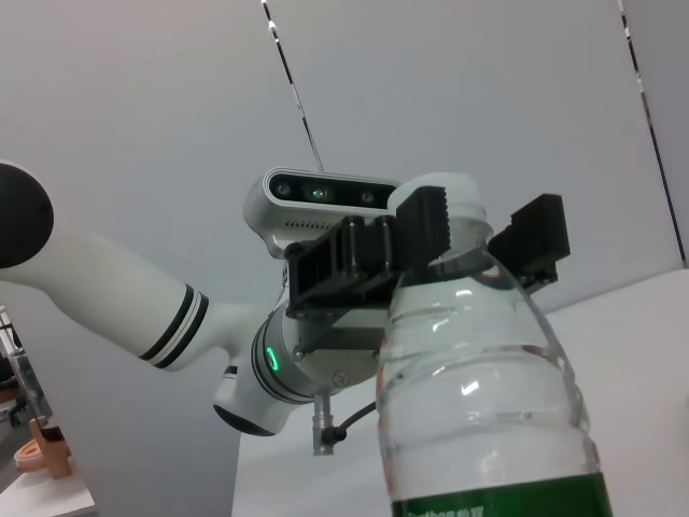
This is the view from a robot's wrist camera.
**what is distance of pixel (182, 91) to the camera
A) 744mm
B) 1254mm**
A

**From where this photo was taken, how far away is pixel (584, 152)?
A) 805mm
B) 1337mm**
A

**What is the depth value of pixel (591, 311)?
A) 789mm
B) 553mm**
A

